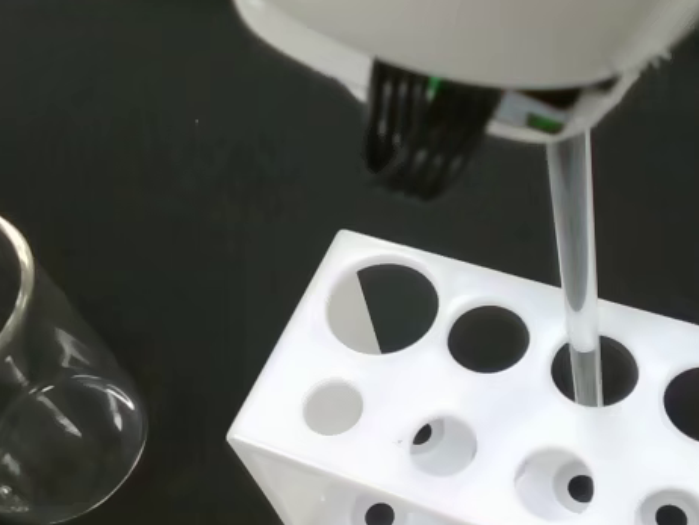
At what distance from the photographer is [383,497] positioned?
0.747 feet

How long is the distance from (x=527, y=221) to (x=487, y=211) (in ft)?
0.056

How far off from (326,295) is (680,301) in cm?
15.3

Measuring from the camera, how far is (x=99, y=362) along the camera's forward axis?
0.316m

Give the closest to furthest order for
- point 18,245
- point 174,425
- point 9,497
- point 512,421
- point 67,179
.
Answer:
point 512,421
point 18,245
point 9,497
point 174,425
point 67,179

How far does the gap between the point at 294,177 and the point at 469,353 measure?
0.385ft

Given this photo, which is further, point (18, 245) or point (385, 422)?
point (18, 245)

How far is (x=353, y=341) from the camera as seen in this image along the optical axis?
0.292 meters

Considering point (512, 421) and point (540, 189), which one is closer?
point (512, 421)

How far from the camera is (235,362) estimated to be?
0.359m

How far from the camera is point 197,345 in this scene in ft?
1.204

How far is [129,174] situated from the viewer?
0.425 m

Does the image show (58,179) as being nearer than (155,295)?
No

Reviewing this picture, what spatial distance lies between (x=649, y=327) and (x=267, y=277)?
7.16 inches

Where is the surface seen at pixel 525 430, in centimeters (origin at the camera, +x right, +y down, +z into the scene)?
(4.4, 4.2, 22.6)

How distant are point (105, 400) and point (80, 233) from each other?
11.4 centimetres

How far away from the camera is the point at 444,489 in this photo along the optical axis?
0.726ft

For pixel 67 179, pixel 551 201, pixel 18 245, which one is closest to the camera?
pixel 18 245

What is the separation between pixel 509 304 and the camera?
0.249m

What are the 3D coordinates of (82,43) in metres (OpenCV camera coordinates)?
(-0.133, -0.110, 0.482)

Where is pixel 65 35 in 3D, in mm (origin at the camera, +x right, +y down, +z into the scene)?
(-143, -115, 487)

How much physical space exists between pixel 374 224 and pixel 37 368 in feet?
0.512

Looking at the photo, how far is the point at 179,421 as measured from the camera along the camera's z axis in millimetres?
349
